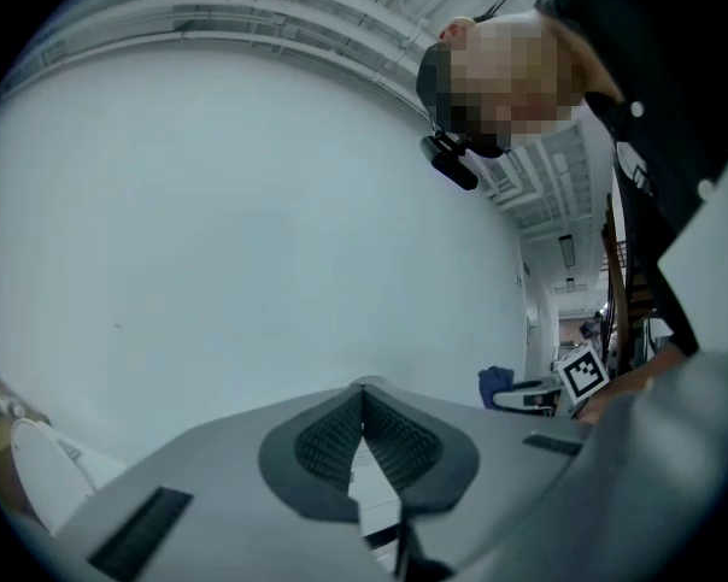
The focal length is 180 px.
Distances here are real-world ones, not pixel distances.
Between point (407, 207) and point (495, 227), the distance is 1226 millimetres.
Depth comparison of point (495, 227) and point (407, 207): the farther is point (495, 227).
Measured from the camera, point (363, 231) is 633 millimetres away.
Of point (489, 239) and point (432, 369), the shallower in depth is point (432, 369).
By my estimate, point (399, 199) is 762 millimetres from the camera.
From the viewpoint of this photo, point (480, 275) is 1075 millimetres away.
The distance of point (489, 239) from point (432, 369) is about 1183 millimetres.
